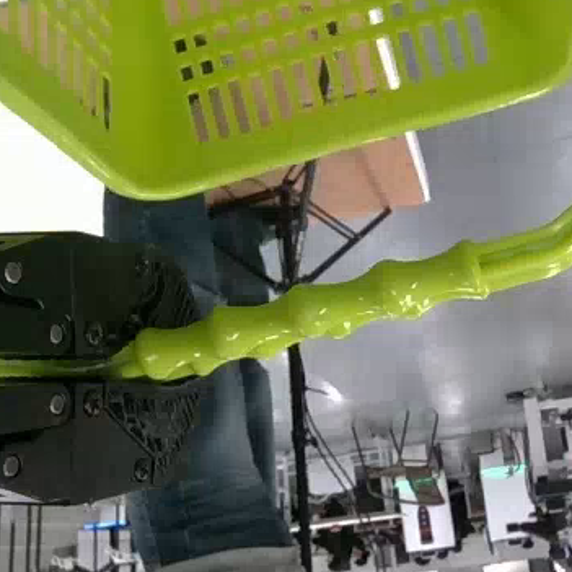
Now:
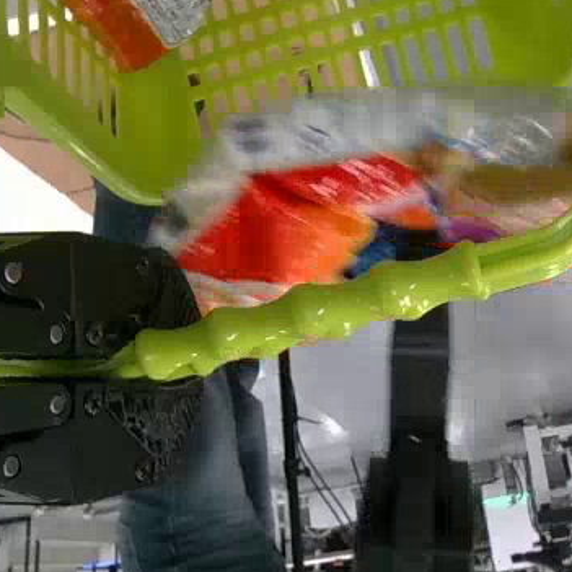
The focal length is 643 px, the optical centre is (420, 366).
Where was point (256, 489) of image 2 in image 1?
[262, 457]
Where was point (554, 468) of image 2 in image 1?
[552, 441]
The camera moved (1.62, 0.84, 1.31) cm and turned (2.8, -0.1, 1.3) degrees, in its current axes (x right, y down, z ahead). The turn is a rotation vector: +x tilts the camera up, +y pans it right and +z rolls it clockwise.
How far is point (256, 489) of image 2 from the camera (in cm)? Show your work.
In image 1: (262, 457)
Lens distortion: small
Without the rotation = (262, 457) rotated by (-2.8, 0.1, -1.3) degrees = (264, 493)
Parallax in x = 264 - 256 = 8 px, too small to triangulate
Depth by eye ≈ 141.5 cm
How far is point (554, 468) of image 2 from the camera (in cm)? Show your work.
In image 1: (552, 441)
Lens distortion: small
Without the rotation = (552, 441) rotated by (-2.8, 0.1, -1.3) degrees = (556, 470)
Parallax in x = 556 - 554 = 2 px, too small to triangulate
Depth by eye ≈ 441.0 cm
